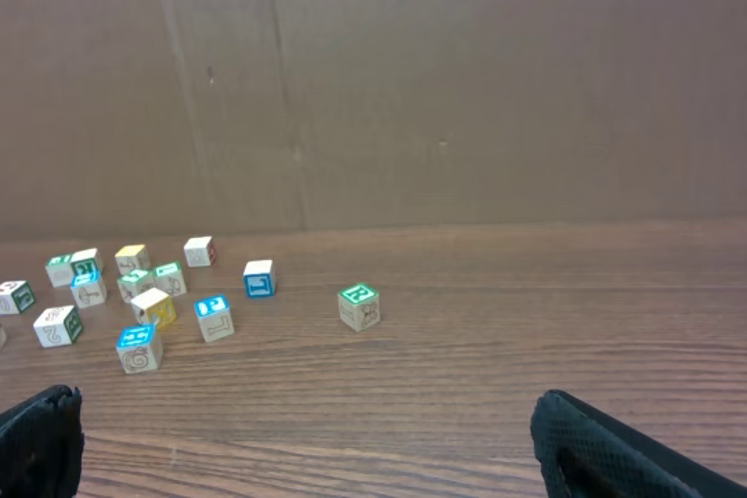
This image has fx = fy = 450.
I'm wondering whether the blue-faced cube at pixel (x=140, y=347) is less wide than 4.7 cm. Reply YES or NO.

YES.

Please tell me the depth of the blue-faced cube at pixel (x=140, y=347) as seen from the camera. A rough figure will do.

39 cm or so.

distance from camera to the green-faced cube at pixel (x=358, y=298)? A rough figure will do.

42 cm or so.

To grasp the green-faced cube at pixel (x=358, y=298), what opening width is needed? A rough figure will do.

4 cm, roughly.

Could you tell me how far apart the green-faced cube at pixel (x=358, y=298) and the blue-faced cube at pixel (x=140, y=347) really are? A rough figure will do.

roughly 20 cm

